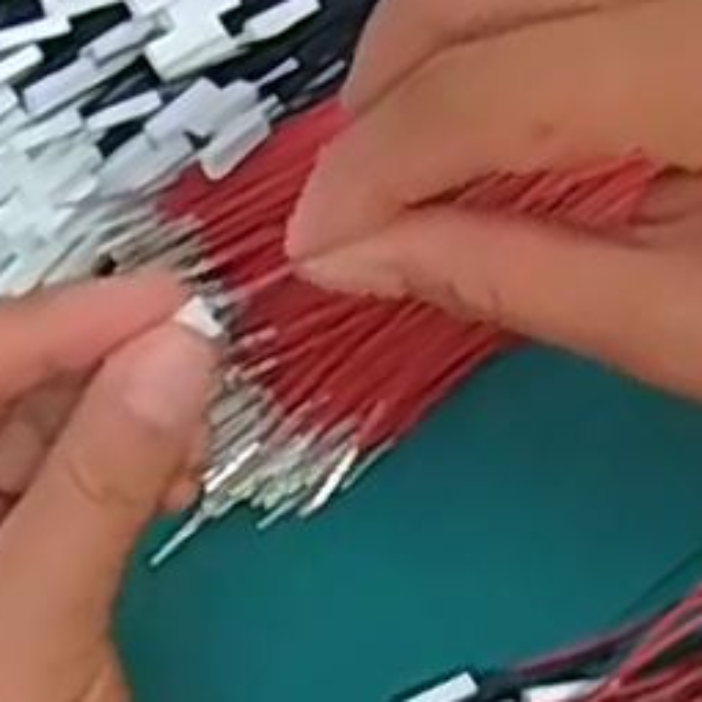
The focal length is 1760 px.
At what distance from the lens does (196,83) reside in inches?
16.16

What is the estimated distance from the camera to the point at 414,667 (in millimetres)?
391

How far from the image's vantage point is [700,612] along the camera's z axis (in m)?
0.385

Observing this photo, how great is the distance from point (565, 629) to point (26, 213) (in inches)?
5.88

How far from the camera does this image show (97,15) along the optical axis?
411 millimetres

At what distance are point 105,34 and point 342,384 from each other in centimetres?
10.1

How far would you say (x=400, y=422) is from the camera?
0.399 meters

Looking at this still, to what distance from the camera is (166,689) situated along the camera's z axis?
38.3 cm

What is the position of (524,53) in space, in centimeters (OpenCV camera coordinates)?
(2.4, -4.1, 24.4)

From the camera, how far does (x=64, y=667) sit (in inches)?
10.93

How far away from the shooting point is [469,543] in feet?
1.301

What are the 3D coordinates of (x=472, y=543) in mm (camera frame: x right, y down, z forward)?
(26, 42, 397)

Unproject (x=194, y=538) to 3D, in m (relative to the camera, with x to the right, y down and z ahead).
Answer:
(-0.035, 0.041, 0.394)

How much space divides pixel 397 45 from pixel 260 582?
0.549 feet

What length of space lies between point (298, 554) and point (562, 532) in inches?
2.28

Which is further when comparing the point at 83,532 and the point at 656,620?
the point at 656,620

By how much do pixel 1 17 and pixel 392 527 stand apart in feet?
0.482

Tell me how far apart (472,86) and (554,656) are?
0.176 m

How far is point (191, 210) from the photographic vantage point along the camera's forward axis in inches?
15.84
